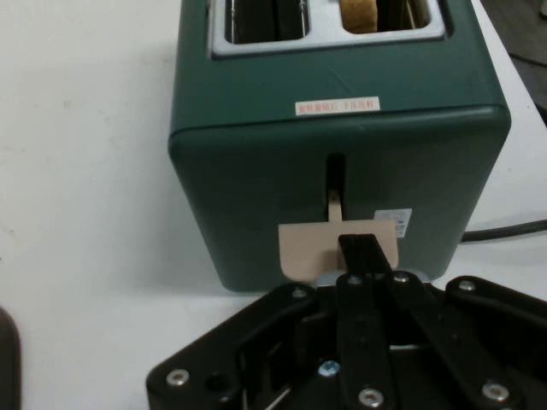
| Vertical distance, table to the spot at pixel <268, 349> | 7 inches |
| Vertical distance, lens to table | 12 inches |
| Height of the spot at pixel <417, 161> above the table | 6 inches |
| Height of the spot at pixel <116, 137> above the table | 0 inches |
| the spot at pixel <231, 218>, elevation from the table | 4 inches |
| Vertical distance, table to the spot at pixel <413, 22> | 6 inches |
